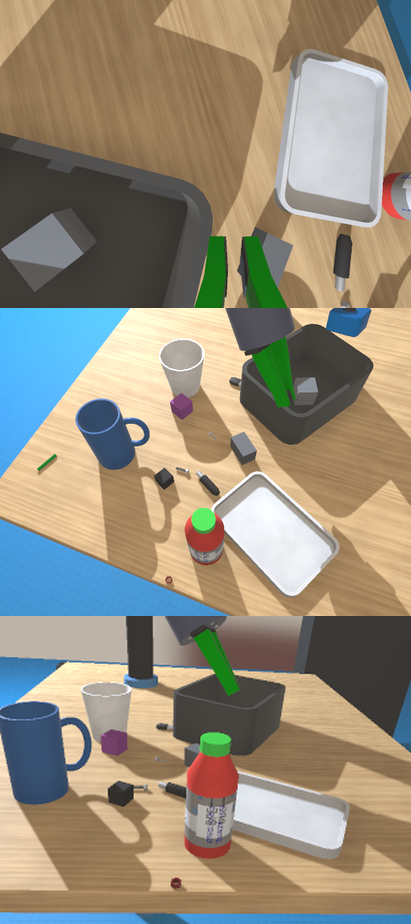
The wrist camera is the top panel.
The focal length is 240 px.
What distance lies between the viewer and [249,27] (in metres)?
0.27

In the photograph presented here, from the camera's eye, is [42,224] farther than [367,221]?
No

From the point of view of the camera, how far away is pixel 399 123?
0.953ft

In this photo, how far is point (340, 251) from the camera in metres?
0.24

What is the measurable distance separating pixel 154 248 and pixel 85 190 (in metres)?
0.08

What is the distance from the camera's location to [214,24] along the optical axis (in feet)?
0.86

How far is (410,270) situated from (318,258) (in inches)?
4.59

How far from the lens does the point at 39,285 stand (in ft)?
0.56

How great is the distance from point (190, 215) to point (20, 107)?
0.586 ft

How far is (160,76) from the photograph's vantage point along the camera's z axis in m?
0.24

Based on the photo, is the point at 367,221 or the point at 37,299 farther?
the point at 367,221

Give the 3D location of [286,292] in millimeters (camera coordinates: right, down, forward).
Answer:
(81, 138, 241)

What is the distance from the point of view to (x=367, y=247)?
263 millimetres

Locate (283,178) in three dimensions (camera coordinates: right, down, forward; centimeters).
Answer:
(7.8, 2.4, 23.9)

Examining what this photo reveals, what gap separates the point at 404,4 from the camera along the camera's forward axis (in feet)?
4.68

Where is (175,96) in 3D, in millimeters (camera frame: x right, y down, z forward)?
(-30, -60, 244)

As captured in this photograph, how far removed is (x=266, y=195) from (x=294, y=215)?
0.126 feet

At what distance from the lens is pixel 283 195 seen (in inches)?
9.33

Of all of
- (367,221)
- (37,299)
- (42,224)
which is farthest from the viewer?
(367,221)

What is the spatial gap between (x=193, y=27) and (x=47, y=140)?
18.1 cm

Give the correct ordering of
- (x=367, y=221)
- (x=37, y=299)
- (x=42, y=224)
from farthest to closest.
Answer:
(x=367, y=221)
(x=37, y=299)
(x=42, y=224)

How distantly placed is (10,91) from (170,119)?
0.14 metres
